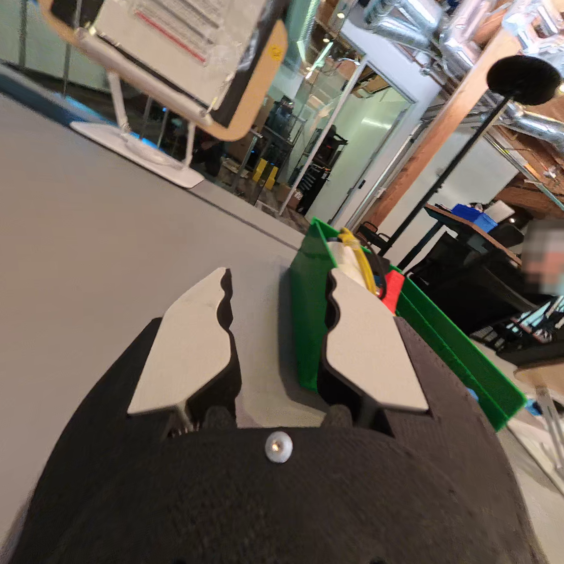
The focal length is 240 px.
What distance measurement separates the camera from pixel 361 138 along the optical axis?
4319 millimetres

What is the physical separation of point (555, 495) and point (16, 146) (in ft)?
3.055

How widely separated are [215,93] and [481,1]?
3.480 m

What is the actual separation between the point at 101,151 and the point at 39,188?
213 mm

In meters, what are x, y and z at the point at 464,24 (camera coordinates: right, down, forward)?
(1.733, -2.446, 2.246)

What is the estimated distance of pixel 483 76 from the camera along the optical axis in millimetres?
2277

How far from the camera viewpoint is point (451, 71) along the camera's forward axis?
2.598 meters

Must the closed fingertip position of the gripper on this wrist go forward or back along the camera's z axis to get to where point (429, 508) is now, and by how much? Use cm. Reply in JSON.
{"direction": "back", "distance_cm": 10.3}

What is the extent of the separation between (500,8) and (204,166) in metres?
3.701

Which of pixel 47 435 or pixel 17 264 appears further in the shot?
pixel 17 264

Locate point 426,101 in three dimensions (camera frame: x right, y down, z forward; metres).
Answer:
(2.099, -2.615, 3.433)

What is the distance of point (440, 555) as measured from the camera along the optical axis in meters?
0.037

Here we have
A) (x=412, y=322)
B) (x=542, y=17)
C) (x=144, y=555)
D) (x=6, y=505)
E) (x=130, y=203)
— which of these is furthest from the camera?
(x=542, y=17)

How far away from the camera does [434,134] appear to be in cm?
250.6

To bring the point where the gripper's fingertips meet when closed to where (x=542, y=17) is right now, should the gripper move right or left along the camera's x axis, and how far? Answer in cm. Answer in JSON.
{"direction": "right", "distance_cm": 217.6}

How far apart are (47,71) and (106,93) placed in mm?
1352

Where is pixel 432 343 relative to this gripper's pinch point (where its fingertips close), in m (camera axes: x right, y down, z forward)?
(0.213, 0.093, 0.188)

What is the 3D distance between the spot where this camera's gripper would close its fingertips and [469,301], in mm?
1080

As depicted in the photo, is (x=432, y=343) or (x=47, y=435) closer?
(x=47, y=435)

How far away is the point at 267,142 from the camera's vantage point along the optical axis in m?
4.864

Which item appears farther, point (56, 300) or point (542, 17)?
point (542, 17)

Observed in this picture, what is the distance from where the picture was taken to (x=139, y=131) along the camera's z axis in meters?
3.558

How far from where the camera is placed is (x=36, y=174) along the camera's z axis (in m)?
0.268

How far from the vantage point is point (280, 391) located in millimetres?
211

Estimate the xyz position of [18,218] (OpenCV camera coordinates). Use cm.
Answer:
(-23.0, -5.5, 20.6)

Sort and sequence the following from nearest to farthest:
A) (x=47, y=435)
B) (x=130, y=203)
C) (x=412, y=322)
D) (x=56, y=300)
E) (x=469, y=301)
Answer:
(x=47, y=435) → (x=56, y=300) → (x=130, y=203) → (x=412, y=322) → (x=469, y=301)

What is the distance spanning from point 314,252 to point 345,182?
449.1 centimetres
